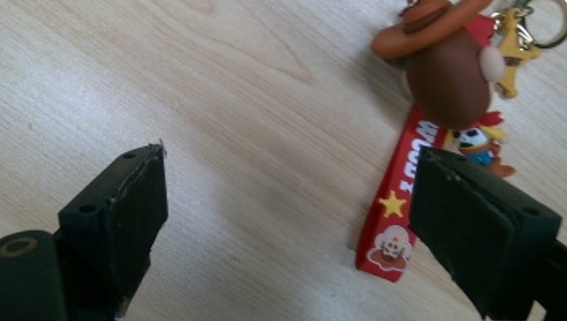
The keychain at pixel (446, 73) and the spot at (80, 85) are 13.9 centimeters apart.
Seen from the camera, the spot at (381, 85) lies at a depth of 14.5 centimeters.
From where the picture was taken, the keychain at pixel (446, 73) is about 11.8 centimeters away.
The range from the camera to the spot at (225, 237) is 14.9 centimeters.
From where the picture was taken, the spot at (530, 70) is about 14.7 centimeters away.
The spot at (149, 274) lies at roughly 14.9 centimeters from the camera.
The distance of the spot at (426, 17) from the spot at (149, 274) is about 14.6 centimeters.
